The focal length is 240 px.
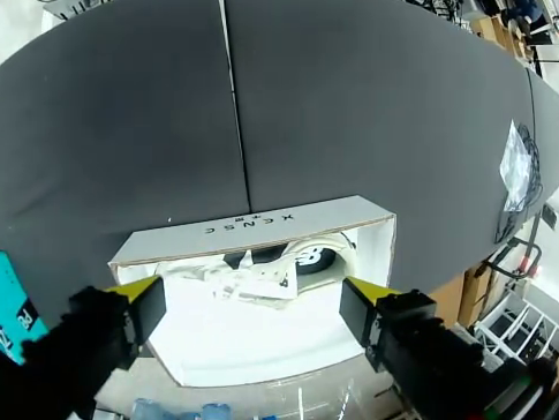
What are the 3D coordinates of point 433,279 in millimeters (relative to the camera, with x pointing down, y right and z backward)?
(188, 415, -532)

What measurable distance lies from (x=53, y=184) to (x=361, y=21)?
599 mm

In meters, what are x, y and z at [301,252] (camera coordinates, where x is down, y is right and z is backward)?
(0.051, 0.027, -0.290)

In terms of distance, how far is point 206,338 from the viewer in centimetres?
40.2

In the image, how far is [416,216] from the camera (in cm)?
44.6

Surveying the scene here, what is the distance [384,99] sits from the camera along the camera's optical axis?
0.358 metres

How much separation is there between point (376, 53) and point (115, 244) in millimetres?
546

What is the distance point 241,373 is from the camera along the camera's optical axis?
14.97 inches

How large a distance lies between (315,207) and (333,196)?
0.046m

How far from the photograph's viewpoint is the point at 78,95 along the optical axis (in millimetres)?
245

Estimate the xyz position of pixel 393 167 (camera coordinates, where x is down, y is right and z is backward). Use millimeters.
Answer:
(-72, 207, -399)

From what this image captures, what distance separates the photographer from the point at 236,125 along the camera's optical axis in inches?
12.67

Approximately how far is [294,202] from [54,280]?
1.659 ft

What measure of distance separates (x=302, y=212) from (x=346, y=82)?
21.6 centimetres

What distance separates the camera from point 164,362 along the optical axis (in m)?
0.312

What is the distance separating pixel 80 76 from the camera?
23.6 cm

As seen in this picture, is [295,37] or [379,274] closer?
[295,37]

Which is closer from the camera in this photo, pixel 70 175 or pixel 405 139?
pixel 70 175

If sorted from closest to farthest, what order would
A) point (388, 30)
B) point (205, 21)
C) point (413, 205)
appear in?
point (205, 21) → point (388, 30) → point (413, 205)

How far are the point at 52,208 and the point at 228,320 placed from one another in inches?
14.87

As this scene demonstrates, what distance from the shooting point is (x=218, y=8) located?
259 mm

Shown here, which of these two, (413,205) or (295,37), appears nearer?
(295,37)

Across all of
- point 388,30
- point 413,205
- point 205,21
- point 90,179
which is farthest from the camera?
point 413,205
